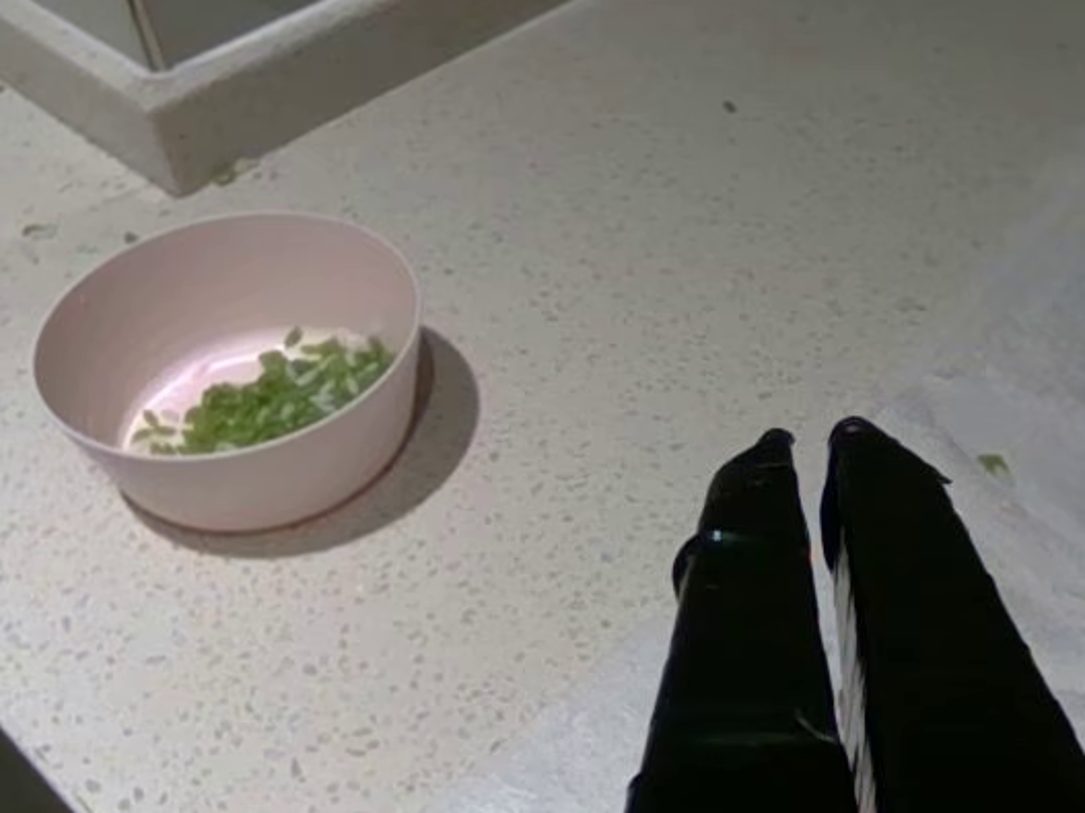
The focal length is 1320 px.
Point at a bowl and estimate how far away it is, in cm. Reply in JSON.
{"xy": [169, 322], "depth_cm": 45.4}
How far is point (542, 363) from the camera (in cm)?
46.7
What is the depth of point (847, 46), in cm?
61.0
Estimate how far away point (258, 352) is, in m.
0.47
